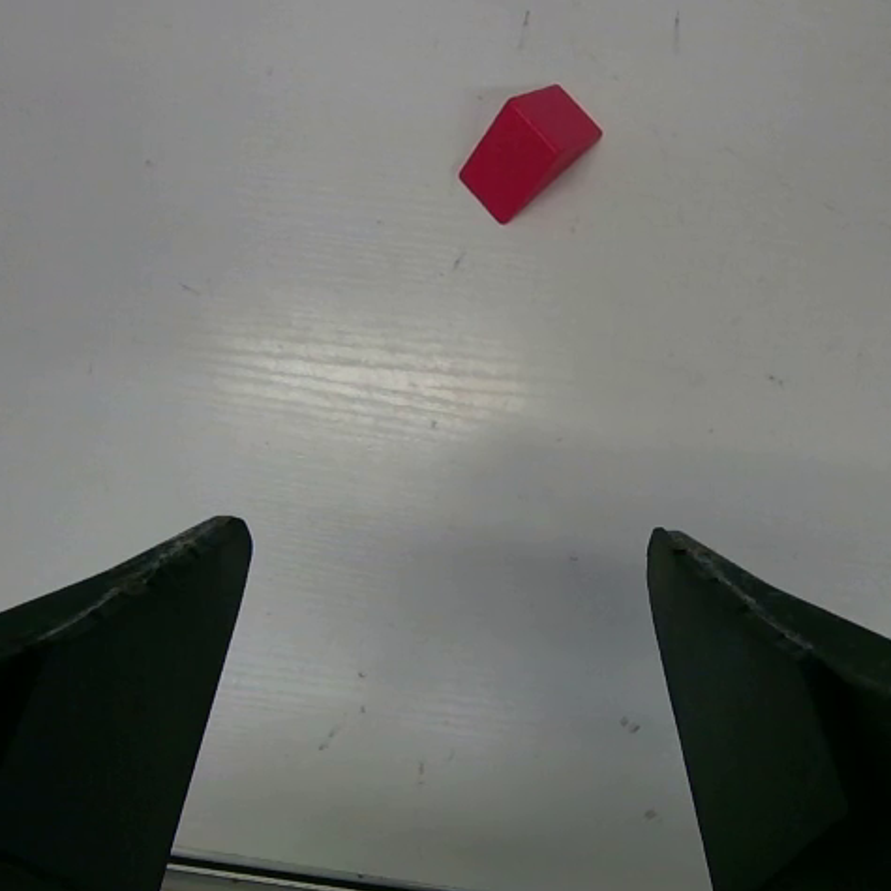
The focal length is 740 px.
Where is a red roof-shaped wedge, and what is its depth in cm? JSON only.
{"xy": [541, 130], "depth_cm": 28.1}
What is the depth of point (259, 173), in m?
0.314
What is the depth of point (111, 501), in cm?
31.8
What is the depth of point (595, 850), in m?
0.317
